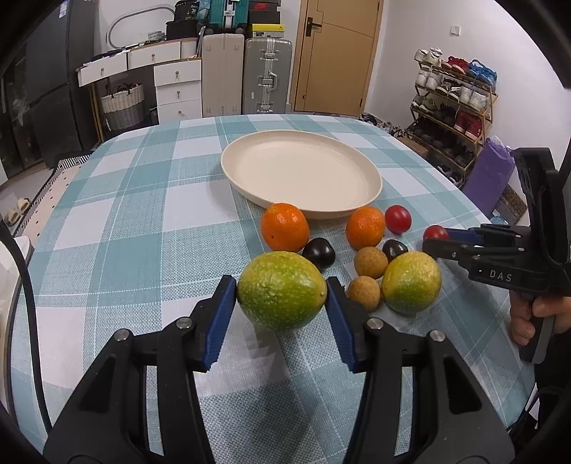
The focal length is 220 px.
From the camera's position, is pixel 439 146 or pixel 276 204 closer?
pixel 276 204

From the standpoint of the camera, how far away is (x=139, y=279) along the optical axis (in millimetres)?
150

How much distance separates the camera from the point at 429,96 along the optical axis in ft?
4.25

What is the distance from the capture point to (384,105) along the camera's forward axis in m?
1.96

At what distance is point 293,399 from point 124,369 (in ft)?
0.34

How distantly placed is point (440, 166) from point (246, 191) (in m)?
1.75

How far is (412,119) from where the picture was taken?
65.34 inches

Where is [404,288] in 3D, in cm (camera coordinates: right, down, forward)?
(8.5, 4.4, 12.8)

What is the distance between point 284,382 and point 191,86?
5.557 feet

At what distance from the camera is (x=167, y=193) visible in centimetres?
23.3

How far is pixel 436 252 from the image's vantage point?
0.18m

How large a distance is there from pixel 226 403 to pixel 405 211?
0.23 meters

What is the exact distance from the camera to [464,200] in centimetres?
30.3

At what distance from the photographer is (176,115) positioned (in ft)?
4.50

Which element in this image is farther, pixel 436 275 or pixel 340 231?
pixel 340 231

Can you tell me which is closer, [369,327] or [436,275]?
[369,327]

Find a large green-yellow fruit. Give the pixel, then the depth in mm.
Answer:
(282, 300), 98 mm

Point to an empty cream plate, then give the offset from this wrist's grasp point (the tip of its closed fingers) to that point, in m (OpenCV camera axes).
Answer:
(300, 175), offset (0.027, -0.096, 0.145)

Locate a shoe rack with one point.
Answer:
[453, 107]

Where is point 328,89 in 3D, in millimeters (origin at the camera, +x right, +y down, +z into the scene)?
(528, -1446, 2016)
